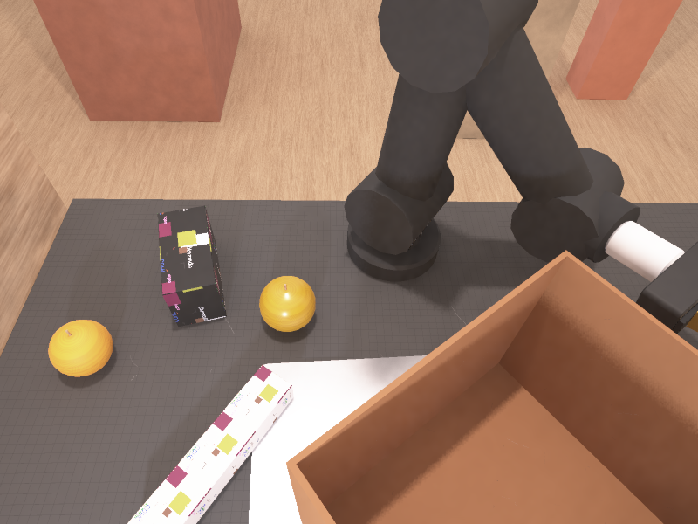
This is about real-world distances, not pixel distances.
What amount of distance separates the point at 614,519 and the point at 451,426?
183mm

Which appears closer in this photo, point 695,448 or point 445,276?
point 695,448

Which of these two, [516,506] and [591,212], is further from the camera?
[591,212]

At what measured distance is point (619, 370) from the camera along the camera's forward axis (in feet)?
1.441

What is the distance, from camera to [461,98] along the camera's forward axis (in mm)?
461

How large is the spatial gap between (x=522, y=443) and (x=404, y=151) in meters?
0.352

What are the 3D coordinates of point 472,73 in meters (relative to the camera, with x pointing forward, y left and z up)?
(0.397, -0.103, 0.157)

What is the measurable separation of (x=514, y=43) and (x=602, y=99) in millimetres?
1999

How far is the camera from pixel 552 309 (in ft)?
1.548

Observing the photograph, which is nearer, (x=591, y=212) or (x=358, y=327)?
(x=591, y=212)

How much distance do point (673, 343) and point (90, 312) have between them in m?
0.649

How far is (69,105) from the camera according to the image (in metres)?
1.938

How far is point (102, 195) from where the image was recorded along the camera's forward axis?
163.8 centimetres

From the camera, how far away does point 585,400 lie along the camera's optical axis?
1.631 ft

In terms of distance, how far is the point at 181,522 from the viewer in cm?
44.9

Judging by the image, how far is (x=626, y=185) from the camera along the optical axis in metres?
1.758

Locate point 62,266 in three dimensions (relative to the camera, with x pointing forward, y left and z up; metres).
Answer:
(0.670, 0.403, -0.007)
